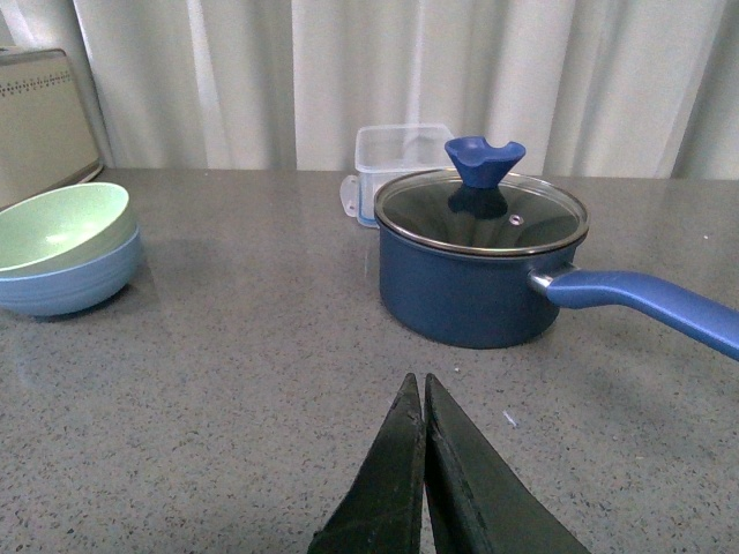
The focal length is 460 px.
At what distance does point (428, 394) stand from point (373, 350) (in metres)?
0.268

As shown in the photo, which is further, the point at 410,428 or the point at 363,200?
the point at 363,200

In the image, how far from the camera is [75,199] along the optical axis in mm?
438

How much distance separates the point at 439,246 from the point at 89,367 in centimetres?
27.5

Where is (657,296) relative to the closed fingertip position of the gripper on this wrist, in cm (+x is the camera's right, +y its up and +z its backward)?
(14.9, 1.5, -14.9)

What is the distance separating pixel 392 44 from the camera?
66.2cm

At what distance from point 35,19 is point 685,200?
947mm

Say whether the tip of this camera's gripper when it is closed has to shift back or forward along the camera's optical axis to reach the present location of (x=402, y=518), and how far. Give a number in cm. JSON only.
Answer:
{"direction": "back", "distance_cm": 3.9}

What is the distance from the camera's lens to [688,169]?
2.475 ft

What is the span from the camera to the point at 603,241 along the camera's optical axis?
533 millimetres

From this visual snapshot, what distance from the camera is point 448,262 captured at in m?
0.319

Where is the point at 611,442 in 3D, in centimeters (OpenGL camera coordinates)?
(14.8, -9.8, -28.0)

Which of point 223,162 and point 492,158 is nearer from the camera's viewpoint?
point 492,158

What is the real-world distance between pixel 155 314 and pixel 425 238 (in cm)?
24.7

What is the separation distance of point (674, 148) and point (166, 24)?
31.09 inches

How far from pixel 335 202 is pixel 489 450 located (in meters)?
0.573

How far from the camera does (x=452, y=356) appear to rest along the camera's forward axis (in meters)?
0.350

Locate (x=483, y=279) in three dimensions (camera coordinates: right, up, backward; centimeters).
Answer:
(7.8, 0.2, -31.9)

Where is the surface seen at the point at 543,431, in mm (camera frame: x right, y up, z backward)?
(109, -93, -287)

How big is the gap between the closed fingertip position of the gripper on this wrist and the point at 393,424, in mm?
20

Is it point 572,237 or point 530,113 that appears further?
point 530,113

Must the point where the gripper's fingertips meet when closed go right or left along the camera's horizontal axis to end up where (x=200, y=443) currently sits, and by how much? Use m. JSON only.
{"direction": "left", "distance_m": 0.112}

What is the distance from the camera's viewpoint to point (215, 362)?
34.6 cm

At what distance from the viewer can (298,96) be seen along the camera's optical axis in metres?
0.692

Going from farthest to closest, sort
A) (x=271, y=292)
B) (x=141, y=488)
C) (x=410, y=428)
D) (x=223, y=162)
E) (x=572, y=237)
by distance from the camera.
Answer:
(x=223, y=162) > (x=271, y=292) > (x=572, y=237) > (x=141, y=488) > (x=410, y=428)

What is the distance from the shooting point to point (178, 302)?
1.367 ft

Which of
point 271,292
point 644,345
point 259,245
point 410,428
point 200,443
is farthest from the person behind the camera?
point 259,245
